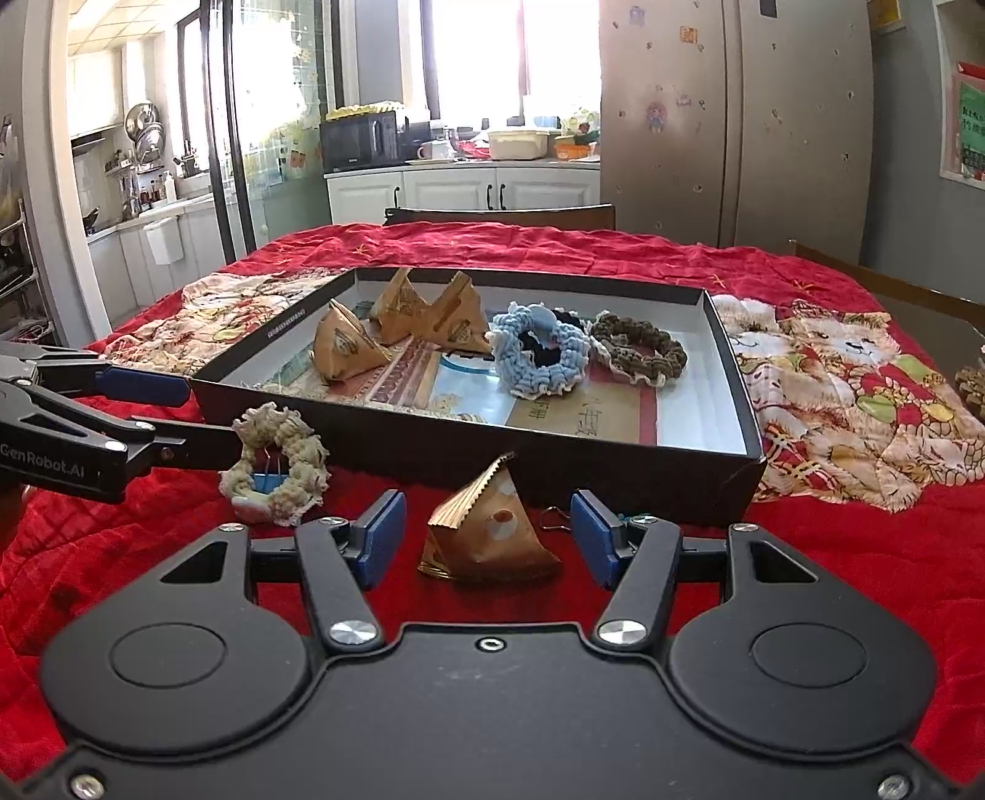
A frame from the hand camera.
1. What's the distance to the brown scrunchie seen at (614, 332) from the camera position?
~319 millimetres.
2. Hey, how wide's the blue scrunchie seen at (521, 376)?
~60 millimetres.
3. closer to camera: the blue scrunchie seen at (521, 376) or the tan pyramid packet seen at (480, 534)?
The tan pyramid packet.
4. Find the distance between the brown scrunchie seen at (614, 332) and the tan pyramid packet seen at (480, 534).
~208 millimetres.
